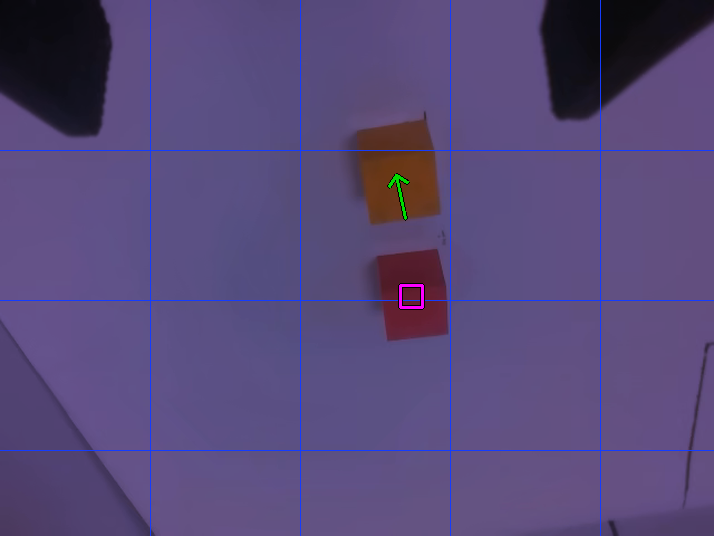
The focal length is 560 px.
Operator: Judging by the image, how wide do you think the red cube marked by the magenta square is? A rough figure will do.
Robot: 0.05 m
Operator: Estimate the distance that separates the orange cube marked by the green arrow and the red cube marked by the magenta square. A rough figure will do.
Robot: 0.09 m
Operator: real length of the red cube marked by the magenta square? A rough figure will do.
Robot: 0.07 m
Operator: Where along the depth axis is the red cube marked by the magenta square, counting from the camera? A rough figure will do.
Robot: 0.40 m
